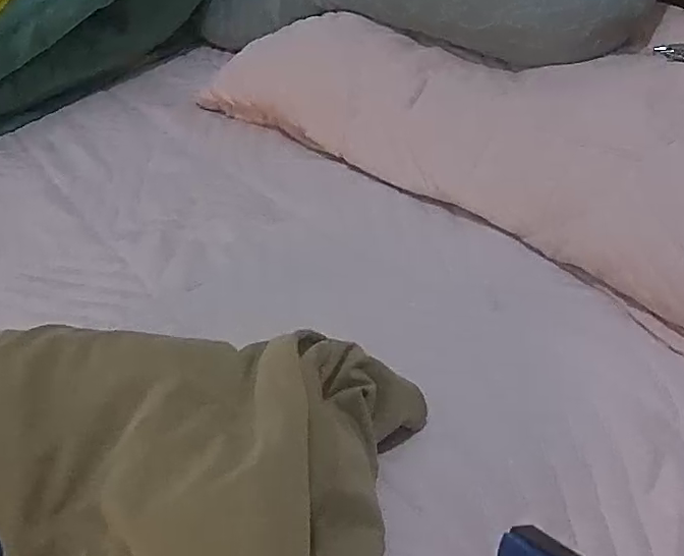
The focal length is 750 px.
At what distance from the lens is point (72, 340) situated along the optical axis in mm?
335

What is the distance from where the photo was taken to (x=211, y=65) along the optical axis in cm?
89.0

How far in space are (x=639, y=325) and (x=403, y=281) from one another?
0.15 meters

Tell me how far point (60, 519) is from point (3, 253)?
37.3 centimetres

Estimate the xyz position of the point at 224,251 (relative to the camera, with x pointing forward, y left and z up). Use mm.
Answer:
(555, 86, 20)

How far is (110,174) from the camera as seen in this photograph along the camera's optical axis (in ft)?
2.21

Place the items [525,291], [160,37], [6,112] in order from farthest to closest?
[160,37], [6,112], [525,291]

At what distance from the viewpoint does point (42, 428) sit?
0.947ft

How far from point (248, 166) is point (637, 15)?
385 millimetres

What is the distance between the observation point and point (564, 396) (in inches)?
14.65

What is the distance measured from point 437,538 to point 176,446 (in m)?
0.12

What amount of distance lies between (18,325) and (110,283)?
74 millimetres

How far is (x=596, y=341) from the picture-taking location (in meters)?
0.40

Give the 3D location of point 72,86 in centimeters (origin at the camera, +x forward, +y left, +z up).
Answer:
(84.5, 31.6, 23.6)

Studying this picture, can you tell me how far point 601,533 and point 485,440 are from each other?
0.242 feet

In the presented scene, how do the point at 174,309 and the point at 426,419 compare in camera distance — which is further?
the point at 174,309

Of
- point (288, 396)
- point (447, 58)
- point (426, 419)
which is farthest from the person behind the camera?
point (447, 58)

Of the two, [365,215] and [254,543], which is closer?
[254,543]

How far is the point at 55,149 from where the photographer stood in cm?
73.5

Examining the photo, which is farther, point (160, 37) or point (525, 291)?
point (160, 37)

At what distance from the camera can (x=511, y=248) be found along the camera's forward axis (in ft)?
1.62

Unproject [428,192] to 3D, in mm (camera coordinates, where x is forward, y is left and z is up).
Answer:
(558, -64, 63)

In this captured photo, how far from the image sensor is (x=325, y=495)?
28.0 centimetres
